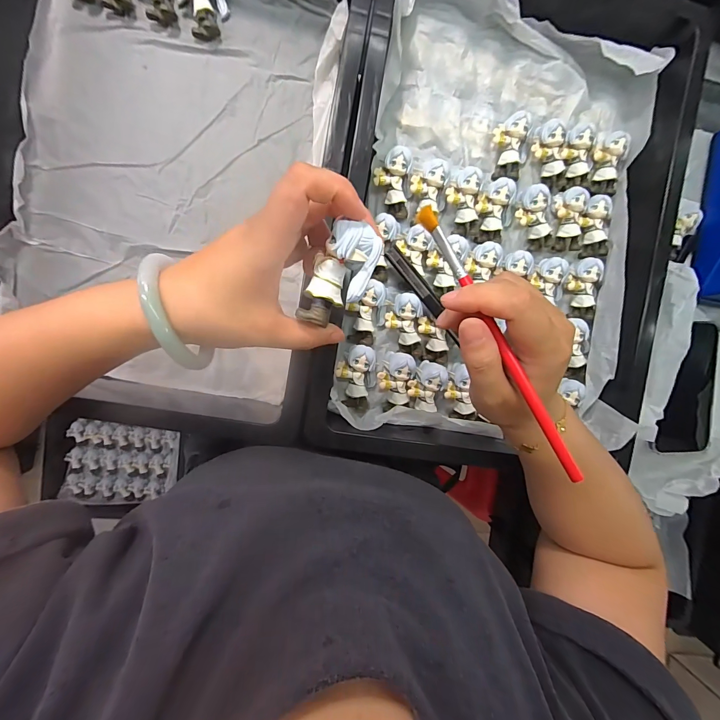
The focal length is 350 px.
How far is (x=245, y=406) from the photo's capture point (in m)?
0.367

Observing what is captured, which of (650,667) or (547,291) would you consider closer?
(650,667)

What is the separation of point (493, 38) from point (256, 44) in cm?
23.7

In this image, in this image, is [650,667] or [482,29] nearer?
[650,667]

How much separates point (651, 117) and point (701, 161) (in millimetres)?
148

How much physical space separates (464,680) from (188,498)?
18.3 centimetres

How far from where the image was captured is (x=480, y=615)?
0.705 ft

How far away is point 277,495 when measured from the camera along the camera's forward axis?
0.228 meters

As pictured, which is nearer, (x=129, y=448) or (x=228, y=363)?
(x=228, y=363)

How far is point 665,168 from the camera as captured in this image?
334 millimetres

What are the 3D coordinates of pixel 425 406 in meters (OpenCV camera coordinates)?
(0.066, 0.047, 0.351)

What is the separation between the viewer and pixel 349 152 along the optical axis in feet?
0.959

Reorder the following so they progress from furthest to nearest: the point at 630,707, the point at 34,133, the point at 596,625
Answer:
the point at 34,133 > the point at 596,625 > the point at 630,707

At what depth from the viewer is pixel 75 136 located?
33.5 cm

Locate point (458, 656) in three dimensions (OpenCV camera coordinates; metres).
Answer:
(0.053, 0.160, 0.189)

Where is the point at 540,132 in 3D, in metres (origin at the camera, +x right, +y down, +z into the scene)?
(0.181, -0.228, 0.352)

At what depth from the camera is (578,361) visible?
37.2 centimetres

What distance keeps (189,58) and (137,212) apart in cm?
15.9

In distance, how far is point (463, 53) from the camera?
351 mm

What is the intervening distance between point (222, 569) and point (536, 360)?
192mm

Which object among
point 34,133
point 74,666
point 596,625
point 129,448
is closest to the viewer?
point 74,666

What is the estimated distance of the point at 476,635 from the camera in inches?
7.99

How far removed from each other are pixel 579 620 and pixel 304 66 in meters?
0.533
